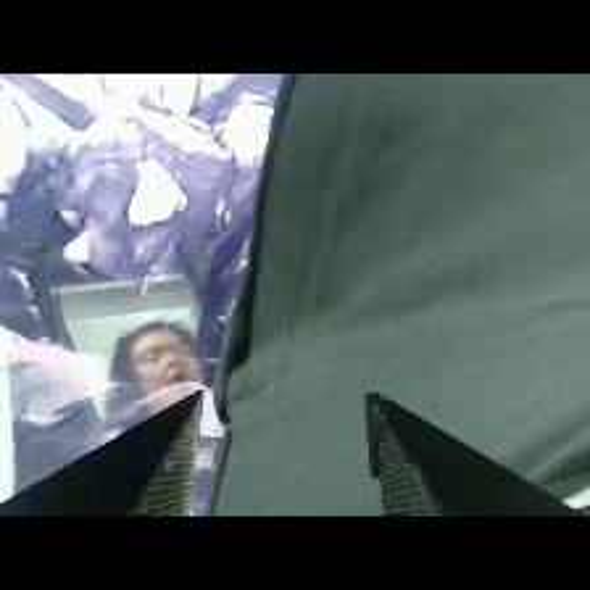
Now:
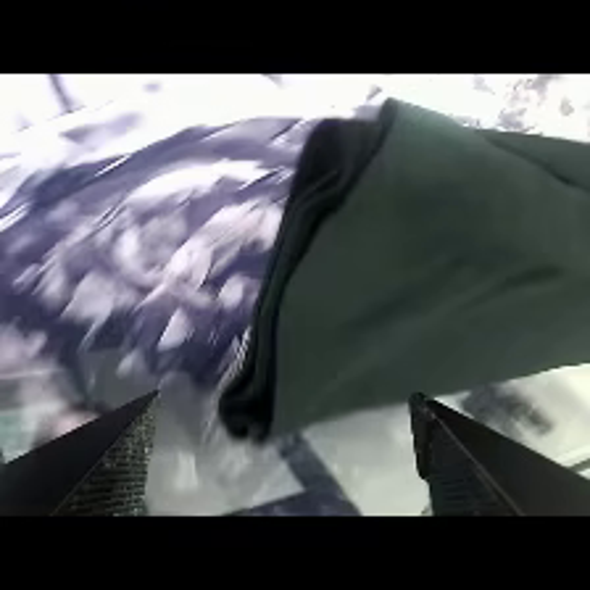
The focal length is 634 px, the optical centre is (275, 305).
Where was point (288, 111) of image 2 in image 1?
out of view
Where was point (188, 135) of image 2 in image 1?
out of view
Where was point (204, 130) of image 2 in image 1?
out of view
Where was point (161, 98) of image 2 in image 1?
out of view
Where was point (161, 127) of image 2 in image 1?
out of view
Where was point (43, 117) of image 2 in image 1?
out of view
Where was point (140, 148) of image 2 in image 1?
out of view
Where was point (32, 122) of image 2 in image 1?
out of view
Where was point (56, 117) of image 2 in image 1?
out of view
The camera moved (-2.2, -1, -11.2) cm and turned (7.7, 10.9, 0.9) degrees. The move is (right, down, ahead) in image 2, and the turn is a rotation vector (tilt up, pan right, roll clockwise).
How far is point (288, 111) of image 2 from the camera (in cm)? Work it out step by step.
Match in image 1: out of view, so can't triangulate
Estimated depth ≈ 25.1 cm
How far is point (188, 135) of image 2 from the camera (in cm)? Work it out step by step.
Match in image 1: out of view, so can't triangulate
Estimated depth ≈ 23.2 cm
